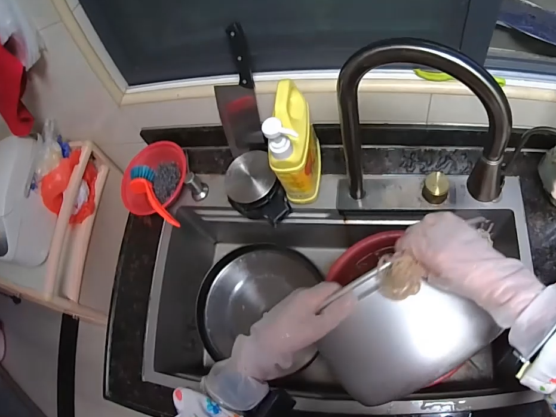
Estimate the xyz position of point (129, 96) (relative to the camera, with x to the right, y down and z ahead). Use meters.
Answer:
(-0.353, -0.235, 0.757)

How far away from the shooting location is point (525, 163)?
611 mm

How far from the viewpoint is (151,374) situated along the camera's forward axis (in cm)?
66.3

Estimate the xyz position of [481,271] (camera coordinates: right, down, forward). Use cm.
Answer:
(20.9, 7.0, 33.8)

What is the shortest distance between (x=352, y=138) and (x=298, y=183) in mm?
131

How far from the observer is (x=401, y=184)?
67.0 cm

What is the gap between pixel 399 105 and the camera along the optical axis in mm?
618

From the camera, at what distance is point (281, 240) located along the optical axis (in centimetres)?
90.5

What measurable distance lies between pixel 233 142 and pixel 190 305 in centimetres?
38.0

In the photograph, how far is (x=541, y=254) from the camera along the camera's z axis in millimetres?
537

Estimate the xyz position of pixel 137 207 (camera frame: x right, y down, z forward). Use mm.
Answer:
(-322, 2, 785)

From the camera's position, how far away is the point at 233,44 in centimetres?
58.1

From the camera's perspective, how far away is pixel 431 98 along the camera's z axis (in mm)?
595

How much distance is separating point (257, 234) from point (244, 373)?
1.759 feet

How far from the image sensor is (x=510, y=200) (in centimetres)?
59.2
